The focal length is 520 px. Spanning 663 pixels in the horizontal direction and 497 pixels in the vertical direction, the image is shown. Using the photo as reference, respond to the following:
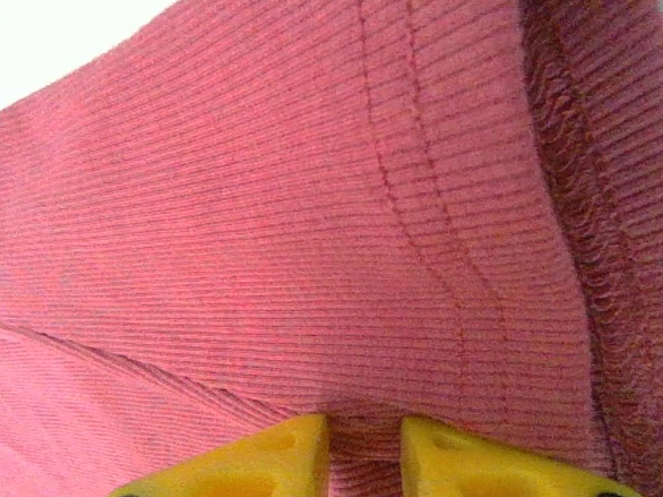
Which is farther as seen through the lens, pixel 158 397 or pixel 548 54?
pixel 158 397

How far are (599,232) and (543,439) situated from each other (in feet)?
0.102

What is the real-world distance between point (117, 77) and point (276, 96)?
0.042 metres

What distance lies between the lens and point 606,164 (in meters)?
0.062

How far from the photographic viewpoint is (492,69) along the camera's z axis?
0.058m

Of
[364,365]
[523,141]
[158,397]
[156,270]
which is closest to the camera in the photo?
[523,141]

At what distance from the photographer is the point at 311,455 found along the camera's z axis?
7.5cm

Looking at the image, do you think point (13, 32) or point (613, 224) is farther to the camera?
point (13, 32)

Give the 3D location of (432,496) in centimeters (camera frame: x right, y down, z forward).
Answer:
(1.3, 3.1, 6.3)

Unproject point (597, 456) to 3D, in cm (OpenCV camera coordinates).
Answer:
(3.9, 3.1, 7.4)

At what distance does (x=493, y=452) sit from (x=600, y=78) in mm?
52

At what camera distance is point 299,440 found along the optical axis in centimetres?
7.9

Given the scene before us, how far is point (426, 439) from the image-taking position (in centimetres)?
7.7

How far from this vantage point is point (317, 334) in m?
0.093

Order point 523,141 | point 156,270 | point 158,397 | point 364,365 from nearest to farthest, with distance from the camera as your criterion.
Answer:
point 523,141
point 364,365
point 156,270
point 158,397

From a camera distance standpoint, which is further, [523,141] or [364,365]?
[364,365]

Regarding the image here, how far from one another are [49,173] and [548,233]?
0.113 metres

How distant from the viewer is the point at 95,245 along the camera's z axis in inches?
4.81

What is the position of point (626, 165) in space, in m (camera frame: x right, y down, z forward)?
(0.036, -0.010, 0.061)

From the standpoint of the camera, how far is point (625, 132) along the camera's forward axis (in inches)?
2.34

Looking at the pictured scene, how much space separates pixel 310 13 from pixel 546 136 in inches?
1.40

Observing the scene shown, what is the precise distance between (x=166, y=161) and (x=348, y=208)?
42mm

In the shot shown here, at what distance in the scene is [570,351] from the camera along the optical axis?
0.070 meters
